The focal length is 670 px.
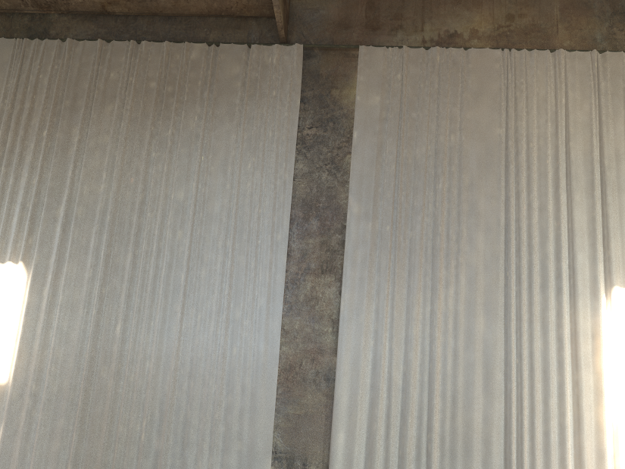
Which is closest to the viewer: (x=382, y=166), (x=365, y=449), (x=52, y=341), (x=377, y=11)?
(x=365, y=449)

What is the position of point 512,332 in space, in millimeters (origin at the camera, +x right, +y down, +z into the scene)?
(3042, 1490, 9922)

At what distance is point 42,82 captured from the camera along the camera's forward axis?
40.4ft

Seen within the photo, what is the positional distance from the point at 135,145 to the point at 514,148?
635cm

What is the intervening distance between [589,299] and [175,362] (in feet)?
21.2

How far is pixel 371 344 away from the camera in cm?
1016

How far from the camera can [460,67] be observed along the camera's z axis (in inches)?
463

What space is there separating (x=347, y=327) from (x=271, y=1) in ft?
19.6

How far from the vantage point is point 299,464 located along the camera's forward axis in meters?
9.65

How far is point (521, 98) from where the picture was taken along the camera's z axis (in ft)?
37.5

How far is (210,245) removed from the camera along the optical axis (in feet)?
35.8

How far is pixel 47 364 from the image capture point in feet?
34.3

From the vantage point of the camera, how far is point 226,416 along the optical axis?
9.87 m

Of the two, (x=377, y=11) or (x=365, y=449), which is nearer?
(x=365, y=449)

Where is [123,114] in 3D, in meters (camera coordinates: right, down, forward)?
(-3.27, -2.04, 11.98)

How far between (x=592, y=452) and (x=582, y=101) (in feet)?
19.0

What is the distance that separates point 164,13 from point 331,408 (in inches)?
307

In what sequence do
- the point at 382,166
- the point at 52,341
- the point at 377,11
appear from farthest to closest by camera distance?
1. the point at 377,11
2. the point at 382,166
3. the point at 52,341

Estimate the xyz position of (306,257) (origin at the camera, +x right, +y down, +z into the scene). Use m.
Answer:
(-0.10, 0.39, 10.88)

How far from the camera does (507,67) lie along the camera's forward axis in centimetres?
1172

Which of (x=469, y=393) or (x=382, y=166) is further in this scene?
(x=382, y=166)

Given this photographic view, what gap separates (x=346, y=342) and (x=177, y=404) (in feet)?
9.00

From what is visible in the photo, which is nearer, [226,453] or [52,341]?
[226,453]
